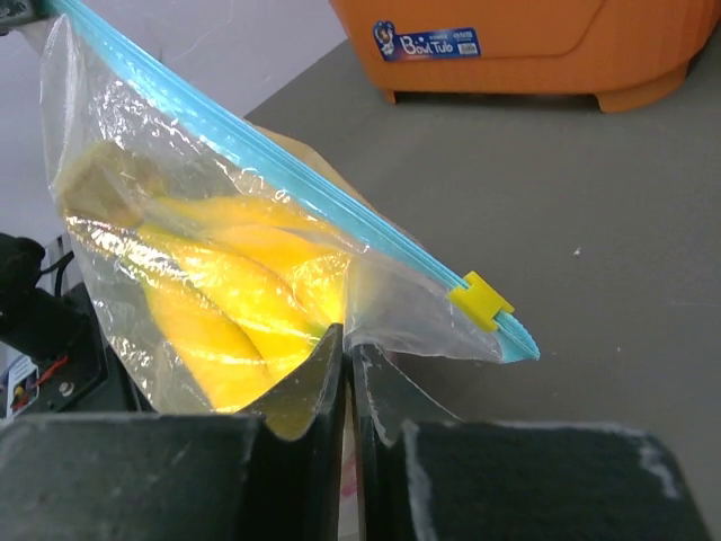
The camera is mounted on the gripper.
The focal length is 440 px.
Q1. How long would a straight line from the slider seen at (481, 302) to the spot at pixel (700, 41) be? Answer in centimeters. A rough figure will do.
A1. 37 centimeters or so.

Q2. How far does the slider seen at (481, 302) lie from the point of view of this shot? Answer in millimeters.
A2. The camera is 107 millimeters from the slider seen at (481, 302).

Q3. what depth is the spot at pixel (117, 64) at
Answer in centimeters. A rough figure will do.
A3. Close to 16 centimeters.

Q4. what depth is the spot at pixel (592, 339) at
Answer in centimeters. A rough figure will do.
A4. That's 26 centimeters.

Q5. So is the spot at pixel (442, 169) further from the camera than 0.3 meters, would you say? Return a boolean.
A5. true

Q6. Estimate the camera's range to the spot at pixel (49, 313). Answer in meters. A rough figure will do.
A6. I'd say 0.45 meters.

